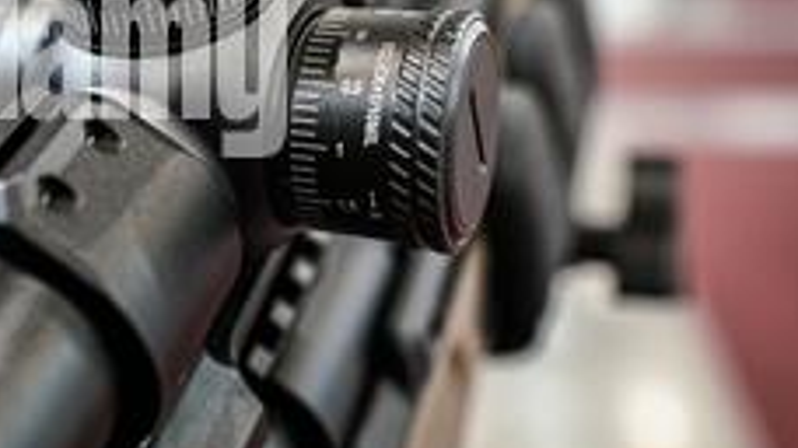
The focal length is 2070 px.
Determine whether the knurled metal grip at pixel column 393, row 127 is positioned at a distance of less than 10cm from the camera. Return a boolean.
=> False
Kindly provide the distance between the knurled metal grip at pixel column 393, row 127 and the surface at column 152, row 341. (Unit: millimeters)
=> About 48mm
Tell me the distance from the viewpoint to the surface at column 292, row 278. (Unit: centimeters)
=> About 35.9cm
